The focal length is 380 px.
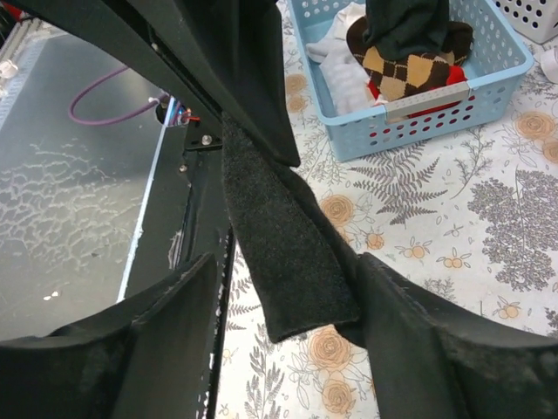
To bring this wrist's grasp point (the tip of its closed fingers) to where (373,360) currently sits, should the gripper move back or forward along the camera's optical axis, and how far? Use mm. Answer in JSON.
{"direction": "back", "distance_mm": 33}

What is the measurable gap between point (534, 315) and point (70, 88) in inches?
29.79

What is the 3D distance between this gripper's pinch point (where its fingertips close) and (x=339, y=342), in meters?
0.237

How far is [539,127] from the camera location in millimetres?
405

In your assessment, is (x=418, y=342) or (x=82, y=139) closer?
(x=418, y=342)

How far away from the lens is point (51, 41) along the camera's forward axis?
0.780 m

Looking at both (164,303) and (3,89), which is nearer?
(164,303)

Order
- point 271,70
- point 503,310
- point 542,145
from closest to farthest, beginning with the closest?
point 271,70 → point 503,310 → point 542,145

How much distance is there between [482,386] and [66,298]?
50.3 centimetres

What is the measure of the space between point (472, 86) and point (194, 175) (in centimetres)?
33.5

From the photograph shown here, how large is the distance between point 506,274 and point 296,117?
1.014 feet

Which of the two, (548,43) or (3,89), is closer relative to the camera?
(548,43)

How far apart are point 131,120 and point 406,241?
447mm

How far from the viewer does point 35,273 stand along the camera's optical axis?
19.28 inches

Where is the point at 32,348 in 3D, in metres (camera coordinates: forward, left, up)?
(0.043, 0.028, -0.016)

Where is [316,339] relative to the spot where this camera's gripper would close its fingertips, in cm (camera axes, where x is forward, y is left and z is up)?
(21.1, -3.4, -10.4)

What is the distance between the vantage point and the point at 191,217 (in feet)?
1.533

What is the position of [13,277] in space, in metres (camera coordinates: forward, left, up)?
(0.497, 0.348, -0.089)

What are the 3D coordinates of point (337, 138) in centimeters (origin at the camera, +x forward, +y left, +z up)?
(40.5, -6.3, 7.6)

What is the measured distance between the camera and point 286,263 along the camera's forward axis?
13.4 cm

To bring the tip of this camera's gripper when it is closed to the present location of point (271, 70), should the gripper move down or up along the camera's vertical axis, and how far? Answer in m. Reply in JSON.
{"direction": "up", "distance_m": 0.079}

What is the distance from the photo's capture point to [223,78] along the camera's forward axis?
13.2 cm

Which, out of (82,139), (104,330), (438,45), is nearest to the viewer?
(104,330)

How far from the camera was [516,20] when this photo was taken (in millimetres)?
460

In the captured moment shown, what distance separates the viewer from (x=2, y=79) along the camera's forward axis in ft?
2.460

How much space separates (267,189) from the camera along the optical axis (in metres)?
0.133

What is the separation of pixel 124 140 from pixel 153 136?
1.98 inches
